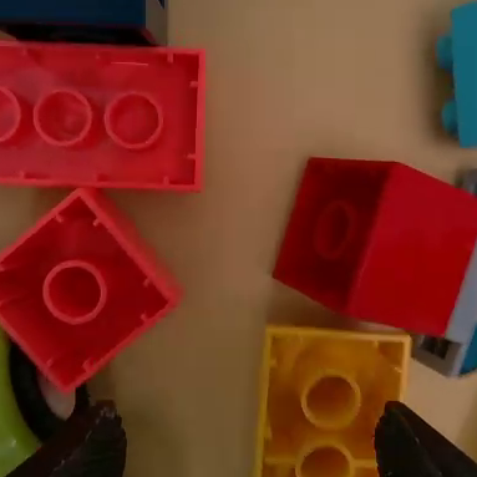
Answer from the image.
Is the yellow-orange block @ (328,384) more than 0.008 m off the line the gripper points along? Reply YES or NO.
YES
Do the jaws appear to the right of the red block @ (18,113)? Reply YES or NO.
YES
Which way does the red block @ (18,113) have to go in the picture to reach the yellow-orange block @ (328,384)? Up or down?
down
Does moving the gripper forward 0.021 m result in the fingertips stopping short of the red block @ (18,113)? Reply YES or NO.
YES
